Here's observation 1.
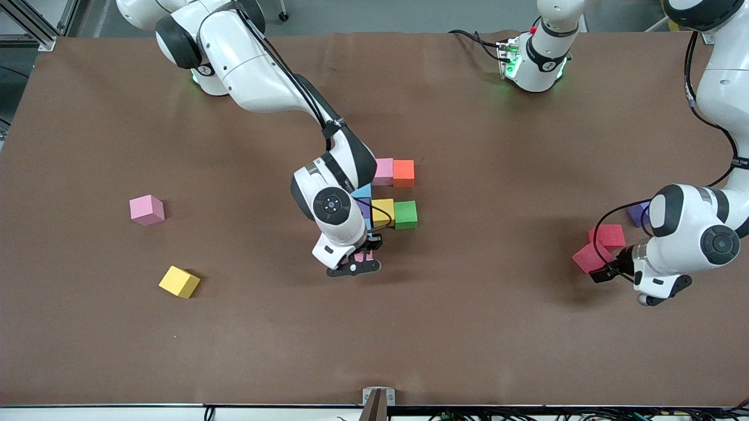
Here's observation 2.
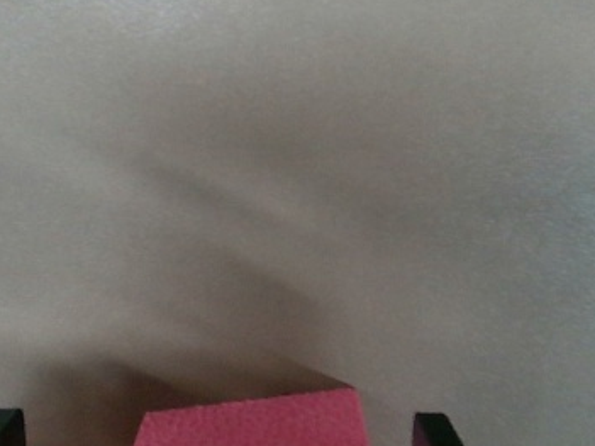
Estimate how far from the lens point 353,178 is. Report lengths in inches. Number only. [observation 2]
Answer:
6.7
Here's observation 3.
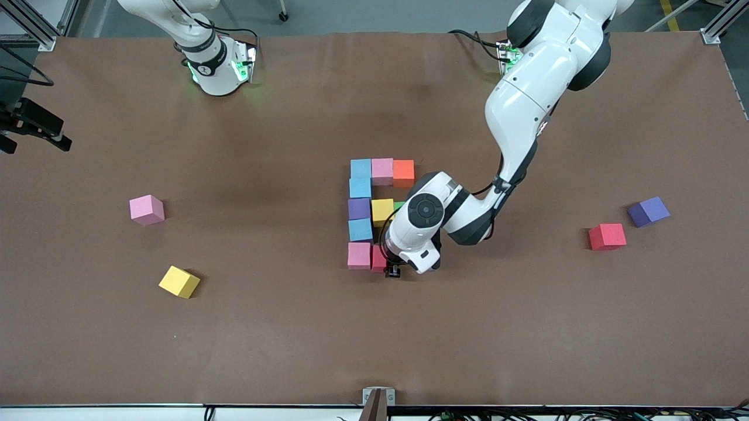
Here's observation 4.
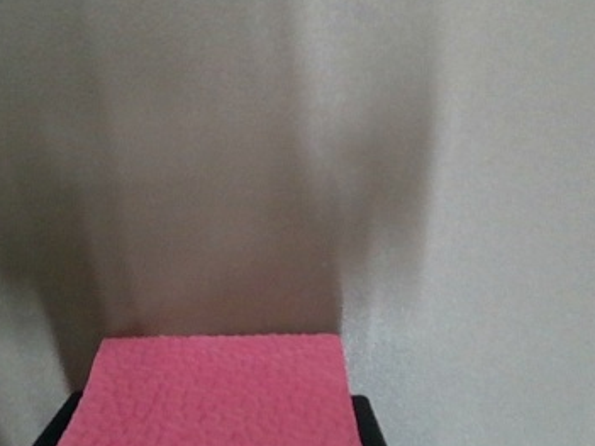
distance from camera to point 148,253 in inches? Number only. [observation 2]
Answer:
6.9
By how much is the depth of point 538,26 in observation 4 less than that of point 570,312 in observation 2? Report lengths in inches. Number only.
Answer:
1.5
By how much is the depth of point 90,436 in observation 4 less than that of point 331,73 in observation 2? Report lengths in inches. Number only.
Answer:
1.6
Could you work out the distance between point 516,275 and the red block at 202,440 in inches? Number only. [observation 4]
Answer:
3.5
